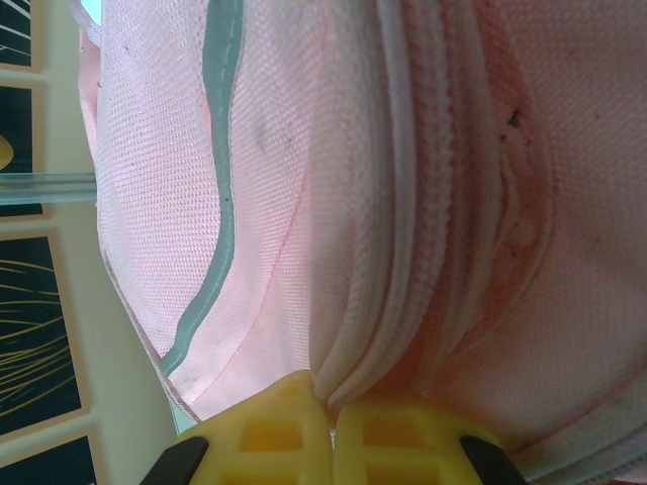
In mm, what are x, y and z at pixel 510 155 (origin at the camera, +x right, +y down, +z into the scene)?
(30, -15, 63)

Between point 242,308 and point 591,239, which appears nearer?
point 591,239

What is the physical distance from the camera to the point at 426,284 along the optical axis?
0.066 m

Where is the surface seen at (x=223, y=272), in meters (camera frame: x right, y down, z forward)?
(-0.031, 0.008, 0.125)

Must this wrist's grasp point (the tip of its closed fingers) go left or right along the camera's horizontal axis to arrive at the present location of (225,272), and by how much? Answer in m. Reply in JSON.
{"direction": "left", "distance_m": 0.032}

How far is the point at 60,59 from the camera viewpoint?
51.3 centimetres

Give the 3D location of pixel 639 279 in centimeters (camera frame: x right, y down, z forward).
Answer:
(4.8, 0.5, 6.0)

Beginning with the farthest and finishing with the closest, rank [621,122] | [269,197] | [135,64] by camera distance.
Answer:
[135,64]
[269,197]
[621,122]

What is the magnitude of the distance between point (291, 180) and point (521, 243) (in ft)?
0.149

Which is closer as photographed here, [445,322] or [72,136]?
[445,322]

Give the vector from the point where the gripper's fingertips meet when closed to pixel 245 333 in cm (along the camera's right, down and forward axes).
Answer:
(-2.7, -0.6, 3.7)

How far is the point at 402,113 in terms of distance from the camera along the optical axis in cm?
5.6

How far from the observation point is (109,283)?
0.724 m

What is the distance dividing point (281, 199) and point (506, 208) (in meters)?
0.046

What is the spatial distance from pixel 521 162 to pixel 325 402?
0.054 metres

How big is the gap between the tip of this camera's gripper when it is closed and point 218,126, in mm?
70

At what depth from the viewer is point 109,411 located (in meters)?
0.643

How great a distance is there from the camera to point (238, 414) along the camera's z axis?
70 mm

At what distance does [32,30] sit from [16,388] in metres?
0.505

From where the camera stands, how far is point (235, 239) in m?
0.113

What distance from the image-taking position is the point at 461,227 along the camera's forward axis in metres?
0.065

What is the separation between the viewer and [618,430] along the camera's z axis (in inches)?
2.61

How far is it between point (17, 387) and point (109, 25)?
26.95 inches

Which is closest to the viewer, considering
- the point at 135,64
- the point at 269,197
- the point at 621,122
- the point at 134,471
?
the point at 621,122

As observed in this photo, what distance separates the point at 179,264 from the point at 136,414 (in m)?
0.636

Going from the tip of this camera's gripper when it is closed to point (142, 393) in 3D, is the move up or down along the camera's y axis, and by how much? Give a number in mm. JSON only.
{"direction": "down", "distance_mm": 215}

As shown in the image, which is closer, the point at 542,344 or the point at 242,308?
the point at 542,344
